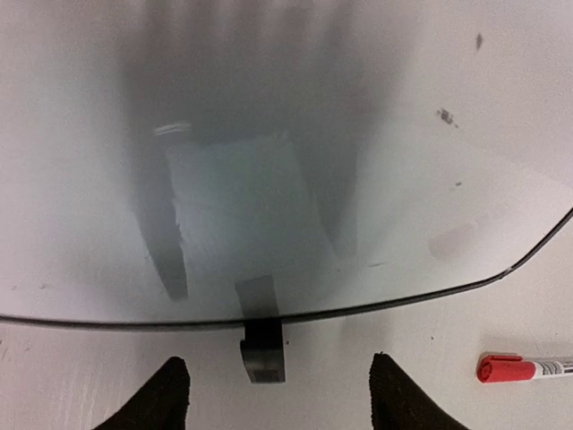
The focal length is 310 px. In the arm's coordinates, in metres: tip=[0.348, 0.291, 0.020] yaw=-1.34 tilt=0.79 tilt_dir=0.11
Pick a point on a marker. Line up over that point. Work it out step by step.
Marker: at (496, 367)
Spot straight below the gripper: (283, 366)
Error right in the picture ~ 0.111 m
Error up in the picture ~ -0.018 m
Picture right, in the arm's axes = (cos(yaw), sin(yaw)) = (cos(-1.34), sin(-1.34)) = (0.229, -0.973)
Picture up, in the arm's axes = (-sin(yaw), cos(yaw)) = (0.973, 0.229)
Move = error right * picture right + error up * picture up = 0.111 * (0.229, -0.973) + (-0.018) * (0.973, 0.229) = (0.008, -0.112) m
Target = tip + move = (0.348, 0.291) + (0.008, -0.112) = (0.356, 0.179) m
Distance to move = sqrt(0.008**2 + (-0.112)**2) = 0.112 m
Lined up to begin with (within 0.02 m)? 0.112 >= 0.02, so no
